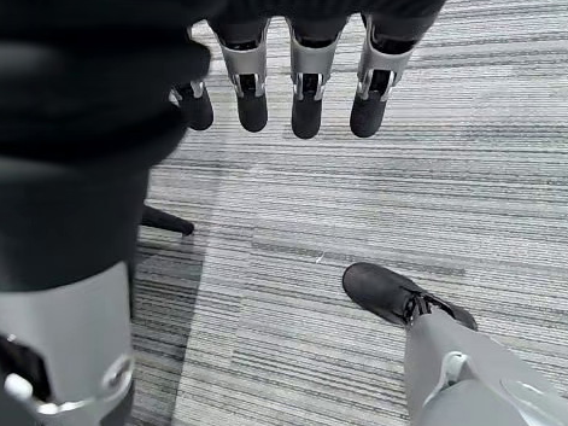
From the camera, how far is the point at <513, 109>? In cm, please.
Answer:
54.7 centimetres
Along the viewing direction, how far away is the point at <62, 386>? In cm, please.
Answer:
7.2 centimetres
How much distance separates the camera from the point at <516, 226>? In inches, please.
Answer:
20.3 inches
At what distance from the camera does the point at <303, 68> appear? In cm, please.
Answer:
14.8 centimetres
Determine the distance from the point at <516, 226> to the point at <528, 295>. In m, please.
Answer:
0.090 metres
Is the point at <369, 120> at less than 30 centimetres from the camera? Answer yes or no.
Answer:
yes
